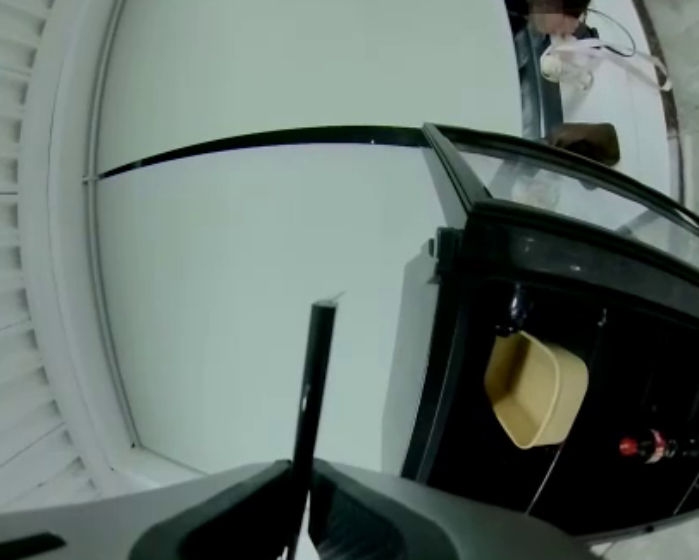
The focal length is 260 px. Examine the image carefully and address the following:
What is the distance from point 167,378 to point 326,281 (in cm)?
103.3

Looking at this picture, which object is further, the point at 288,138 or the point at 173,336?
the point at 173,336

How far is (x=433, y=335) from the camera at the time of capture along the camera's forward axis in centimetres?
24.2

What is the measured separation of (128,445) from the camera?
118.5cm

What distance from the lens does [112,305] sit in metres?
1.123

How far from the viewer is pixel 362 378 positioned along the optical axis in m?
0.996

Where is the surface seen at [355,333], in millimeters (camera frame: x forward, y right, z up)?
(983, 26, -201)

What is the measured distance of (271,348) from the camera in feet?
3.375

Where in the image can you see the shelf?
[555, 360]

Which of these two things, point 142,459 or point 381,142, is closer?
point 381,142

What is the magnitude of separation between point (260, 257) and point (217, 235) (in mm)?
219

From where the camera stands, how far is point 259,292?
3.308ft

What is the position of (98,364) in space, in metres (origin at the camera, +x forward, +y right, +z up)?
(1.077, -1.510, -0.451)

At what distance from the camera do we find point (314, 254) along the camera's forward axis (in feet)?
3.187

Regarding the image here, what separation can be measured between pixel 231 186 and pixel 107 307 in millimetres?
1073

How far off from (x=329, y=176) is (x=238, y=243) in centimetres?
43.8

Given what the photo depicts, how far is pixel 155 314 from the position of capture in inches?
42.76

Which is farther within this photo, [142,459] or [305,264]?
[142,459]
